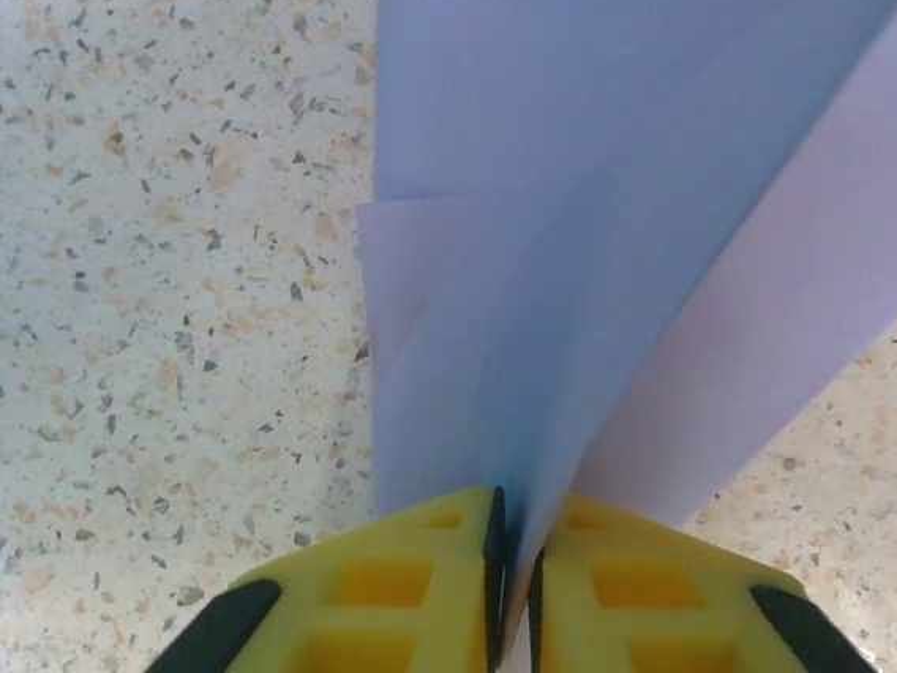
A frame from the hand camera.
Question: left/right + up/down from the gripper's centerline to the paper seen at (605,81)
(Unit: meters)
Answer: 0.015 meters to the right / 0.057 meters up

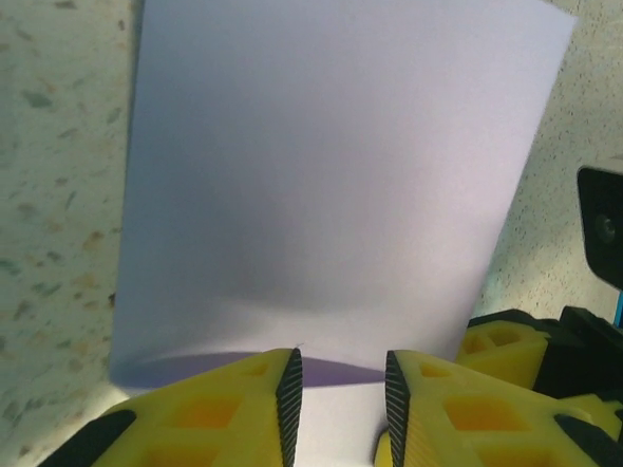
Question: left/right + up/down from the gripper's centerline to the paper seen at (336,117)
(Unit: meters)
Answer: 0.003 meters to the left / 0.046 meters up

